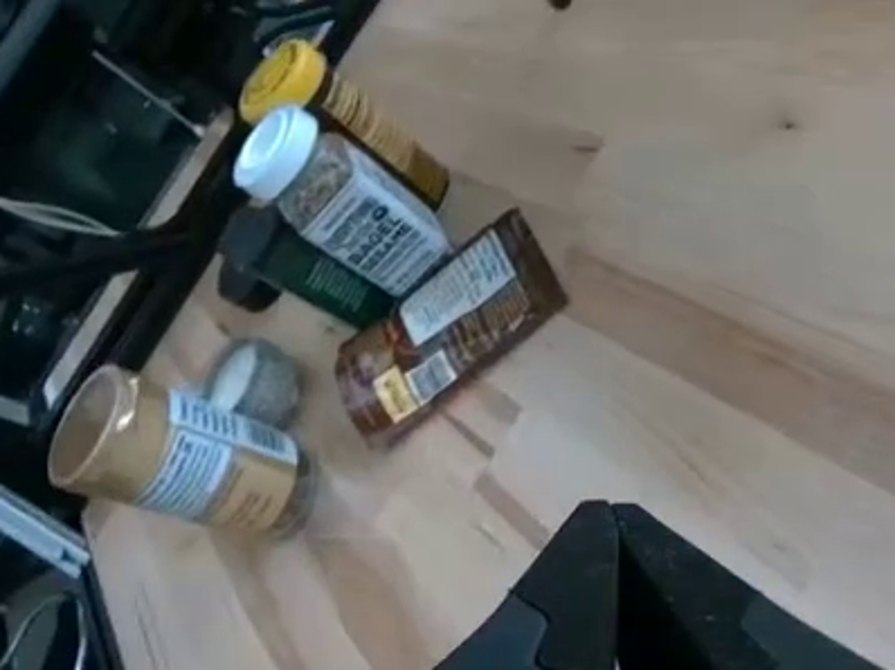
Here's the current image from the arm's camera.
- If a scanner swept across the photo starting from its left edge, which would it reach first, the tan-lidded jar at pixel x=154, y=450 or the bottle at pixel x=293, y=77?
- The tan-lidded jar.
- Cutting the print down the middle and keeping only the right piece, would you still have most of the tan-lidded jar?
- No.
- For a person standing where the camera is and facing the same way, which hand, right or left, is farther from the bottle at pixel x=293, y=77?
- Right.
